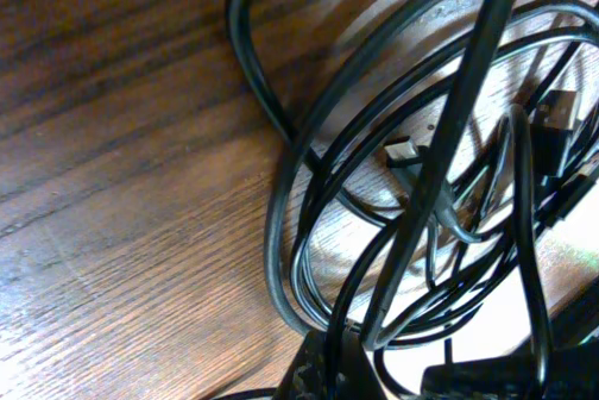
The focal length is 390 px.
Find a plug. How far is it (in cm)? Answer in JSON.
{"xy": [552, 126], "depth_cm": 12.9}
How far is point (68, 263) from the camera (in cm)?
7.4
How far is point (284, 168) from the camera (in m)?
0.088
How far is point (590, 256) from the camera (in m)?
0.308
